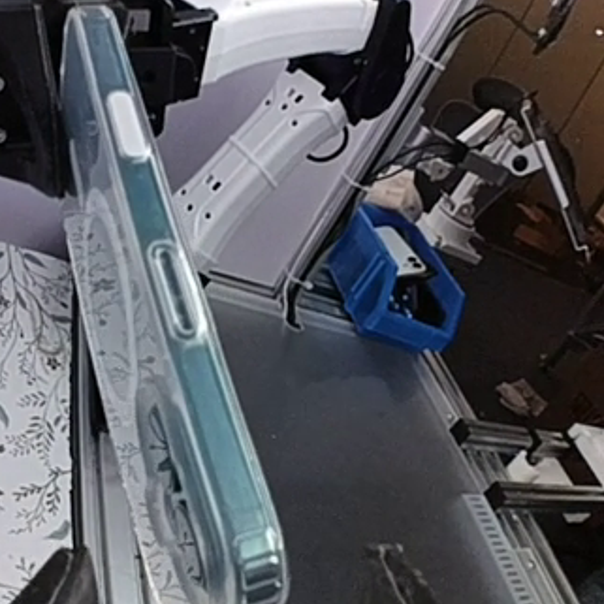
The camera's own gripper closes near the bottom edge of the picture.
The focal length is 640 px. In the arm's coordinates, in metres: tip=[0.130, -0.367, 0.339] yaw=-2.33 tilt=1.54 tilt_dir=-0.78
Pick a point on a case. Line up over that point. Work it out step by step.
Case: at (204, 516)
Going straight down, the gripper lands at: (227, 576)
Error right in the picture ≈ -0.008 m
Error up in the picture ≈ 0.004 m
Picture right, in the arm's axes = (cos(yaw), sin(yaw)) = (cos(-2.33), sin(-2.33)) = (-0.688, -0.725)
Picture up, in the arm's axes = (-sin(yaw), cos(yaw)) = (0.725, -0.688)
Move = error right * picture right + error up * picture up = -0.008 * (-0.688, -0.725) + 0.004 * (0.725, -0.688) = (0.008, 0.003) m
New position = tip + move = (0.130, -0.367) + (0.008, 0.003) = (0.138, -0.364) m
Length of the move = sqrt(0.008^2 + 0.003^2) = 0.009 m
Lined up already (within 0.02 m)? 0.009 < 0.02, so yes
